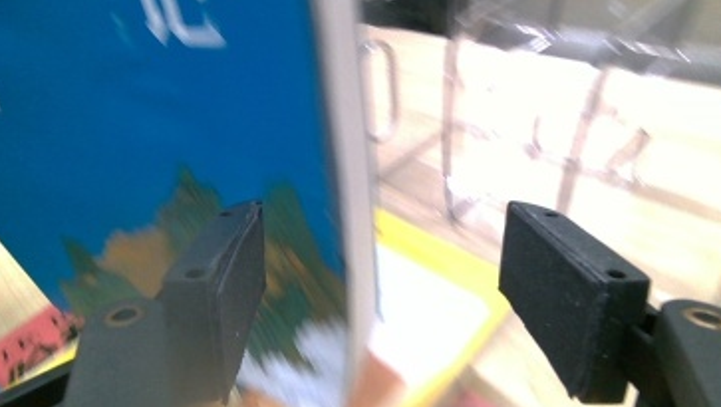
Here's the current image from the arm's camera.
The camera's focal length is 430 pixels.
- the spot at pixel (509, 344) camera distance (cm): 24.7
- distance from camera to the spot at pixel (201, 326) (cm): 6.9
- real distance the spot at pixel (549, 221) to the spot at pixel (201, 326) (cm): 6.8
